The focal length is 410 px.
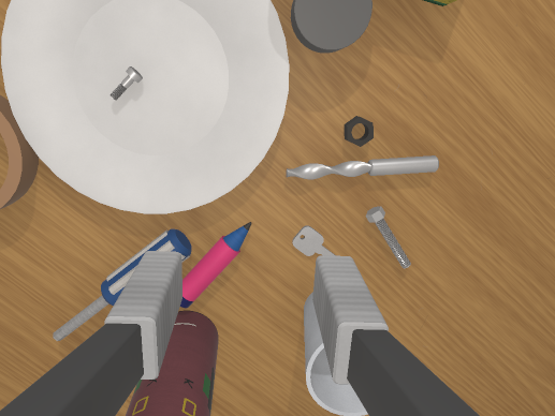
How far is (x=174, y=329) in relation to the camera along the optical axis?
31.3 cm

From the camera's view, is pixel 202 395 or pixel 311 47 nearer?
pixel 202 395

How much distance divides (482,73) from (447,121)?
0.04 meters

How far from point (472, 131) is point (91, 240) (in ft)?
1.01

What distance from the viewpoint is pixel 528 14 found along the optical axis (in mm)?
302

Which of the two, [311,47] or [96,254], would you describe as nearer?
[311,47]

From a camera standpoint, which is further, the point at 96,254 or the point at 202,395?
the point at 96,254

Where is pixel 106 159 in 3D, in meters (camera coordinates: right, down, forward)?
(-0.126, -0.036, 0.297)

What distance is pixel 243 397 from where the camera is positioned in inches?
14.67

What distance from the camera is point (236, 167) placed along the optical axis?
30.1cm

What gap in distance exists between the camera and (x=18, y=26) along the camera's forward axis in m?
0.26

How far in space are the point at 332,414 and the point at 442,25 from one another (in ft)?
1.11

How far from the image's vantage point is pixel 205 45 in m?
0.29

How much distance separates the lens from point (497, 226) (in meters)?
0.34

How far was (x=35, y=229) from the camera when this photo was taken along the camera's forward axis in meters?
0.32

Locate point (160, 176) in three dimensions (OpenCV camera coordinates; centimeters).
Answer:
(-8.8, -2.4, 30.3)

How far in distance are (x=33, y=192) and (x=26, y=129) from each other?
5.3 centimetres
